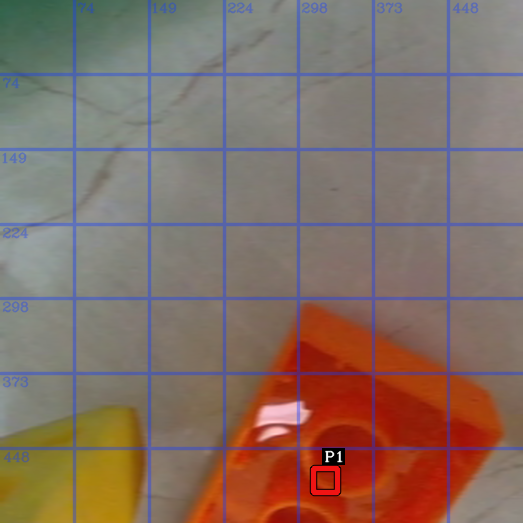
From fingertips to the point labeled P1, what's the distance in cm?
1.0 cm
